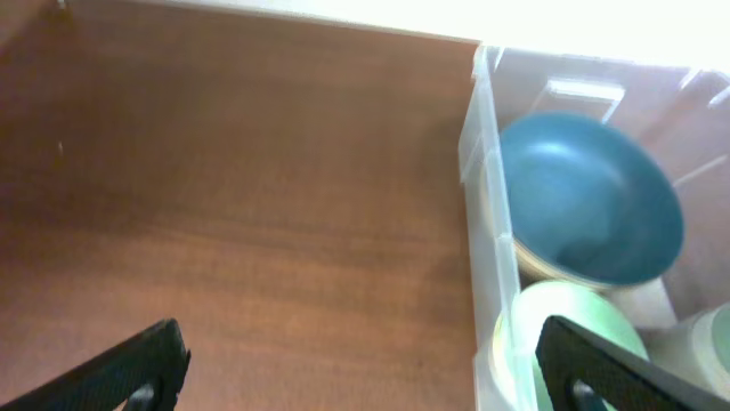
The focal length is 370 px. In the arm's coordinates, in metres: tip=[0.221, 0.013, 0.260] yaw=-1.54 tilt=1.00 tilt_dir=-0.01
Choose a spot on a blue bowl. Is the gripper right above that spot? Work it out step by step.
Blue bowl: at (594, 204)
Spot straight below the gripper: (342, 402)
Gap right in the picture: about 0.284 m
Gap up in the picture: about 0.204 m
Picture right, in the arm's axes = (cos(yaw), sin(yaw)) = (cos(-1.54), sin(-1.54)) = (0.031, -1.000)
Picture up, in the arm's axes = (-sin(yaw), cos(yaw)) = (1.000, 0.031)
Move = gap right * picture right + gap up * picture up = 0.284 * (0.031, -1.000) + 0.204 * (1.000, 0.031) = (0.213, -0.278) m
Goal = tip + move = (0.221, 0.013) + (0.213, -0.278) = (0.434, -0.265) m
Length of the move = sqrt(0.213^2 + (-0.278)^2) = 0.350 m
Lined up (within 0.02 m)? 0.350 >= 0.02, so no
